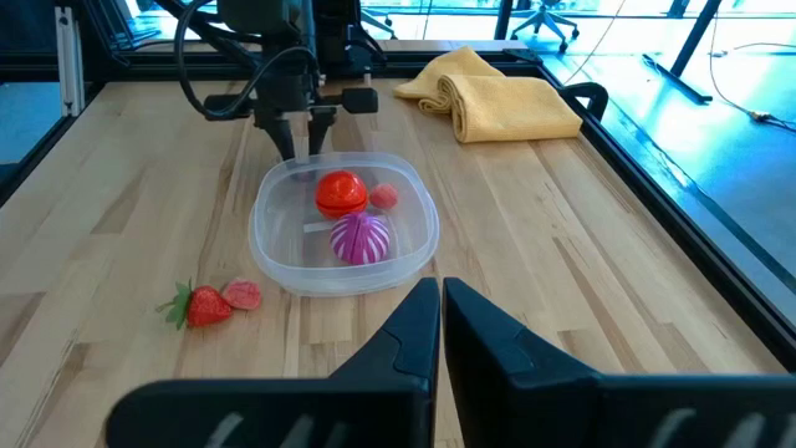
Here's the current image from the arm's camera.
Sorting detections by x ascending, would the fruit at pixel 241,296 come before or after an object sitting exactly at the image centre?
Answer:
Before.
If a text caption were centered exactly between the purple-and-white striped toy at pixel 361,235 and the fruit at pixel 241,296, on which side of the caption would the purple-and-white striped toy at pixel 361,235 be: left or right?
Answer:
Right.
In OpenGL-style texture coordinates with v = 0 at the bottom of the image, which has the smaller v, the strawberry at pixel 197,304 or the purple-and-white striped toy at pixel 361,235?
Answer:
The strawberry.
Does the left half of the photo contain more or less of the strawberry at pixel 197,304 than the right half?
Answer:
More.
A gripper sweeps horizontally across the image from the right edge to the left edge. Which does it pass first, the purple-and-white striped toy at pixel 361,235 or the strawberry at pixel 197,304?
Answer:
The purple-and-white striped toy.
